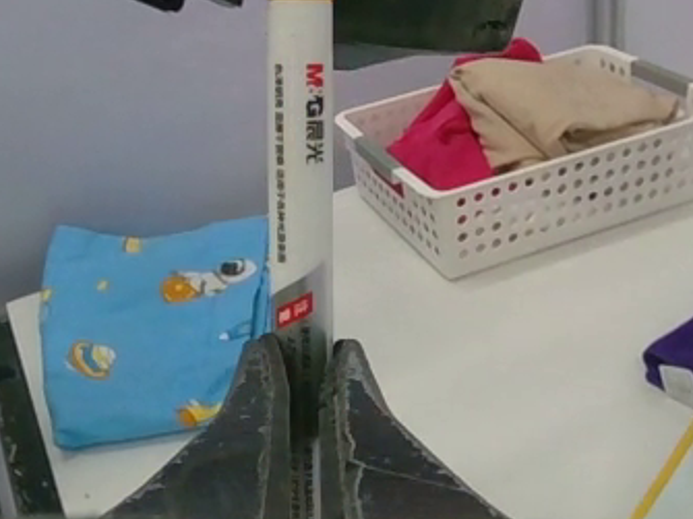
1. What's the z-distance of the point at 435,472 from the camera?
9.1 centimeters
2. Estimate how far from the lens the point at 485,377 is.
61.1 centimeters
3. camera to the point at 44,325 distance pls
70.4 centimeters
